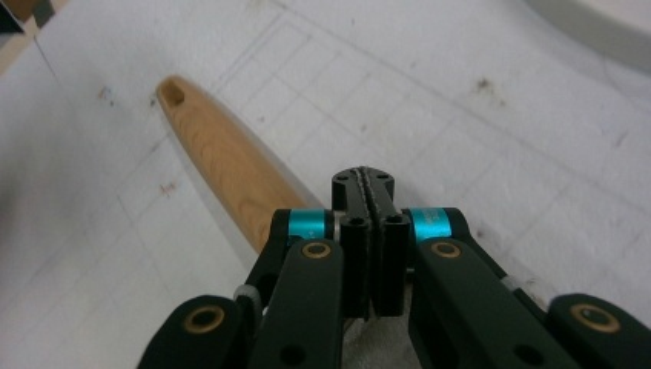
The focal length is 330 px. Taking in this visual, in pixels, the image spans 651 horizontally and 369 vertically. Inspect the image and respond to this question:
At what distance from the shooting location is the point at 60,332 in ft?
0.484

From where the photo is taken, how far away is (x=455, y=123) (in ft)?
0.375

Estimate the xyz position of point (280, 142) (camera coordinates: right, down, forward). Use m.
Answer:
(-0.019, -0.017, 0.139)

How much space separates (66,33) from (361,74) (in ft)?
0.815

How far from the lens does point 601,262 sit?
0.284 feet

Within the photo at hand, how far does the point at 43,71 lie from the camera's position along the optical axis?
0.241m

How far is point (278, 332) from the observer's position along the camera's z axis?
0.048 metres

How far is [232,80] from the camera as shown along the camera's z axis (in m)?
0.164

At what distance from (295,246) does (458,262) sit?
0.032m

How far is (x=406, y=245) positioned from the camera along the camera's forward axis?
0.240 feet

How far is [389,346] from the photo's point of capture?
3.85 inches

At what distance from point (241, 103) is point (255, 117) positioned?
0.041 ft

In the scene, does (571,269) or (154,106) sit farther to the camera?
(154,106)

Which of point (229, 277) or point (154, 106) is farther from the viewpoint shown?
point (154, 106)

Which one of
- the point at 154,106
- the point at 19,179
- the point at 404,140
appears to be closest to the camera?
the point at 404,140

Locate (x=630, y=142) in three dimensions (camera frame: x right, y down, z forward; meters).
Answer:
(0.086, -0.012, 0.094)

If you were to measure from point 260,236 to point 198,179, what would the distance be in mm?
65

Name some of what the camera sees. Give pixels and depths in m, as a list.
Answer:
- handle (223, 163): 0.117 m
